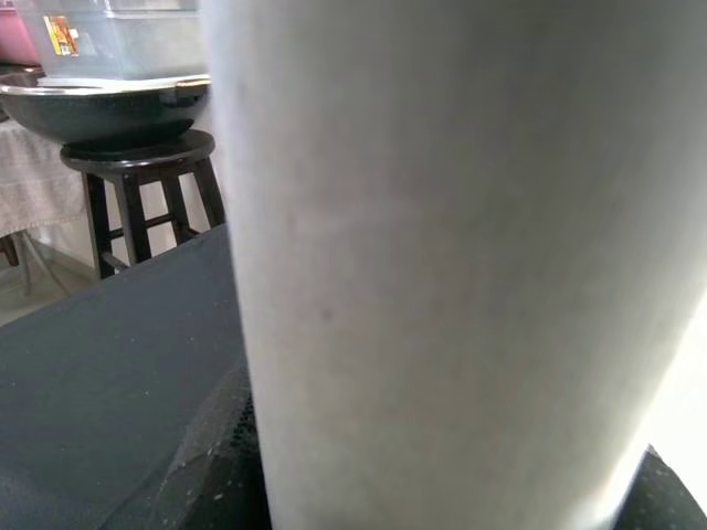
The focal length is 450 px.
How far back from the lens is the leg located at (442, 277)?
[a] 9.3 cm
[b] 4.8 cm
b
Determine the distance from the surface at (166, 358) to the leg located at (442, 277).
[a] 17.6 cm
[b] 25.2 cm
[c] 12.3 cm
b
From where the camera stands, is the surface at (117, 469) or the surface at (603, 46) closer?
[a] the surface at (117, 469)
[b] the surface at (603, 46)
b
Work out whether the surface at (387, 245) or the surface at (147, 385) is the more distant one.
[a] the surface at (147, 385)
[b] the surface at (387, 245)
a
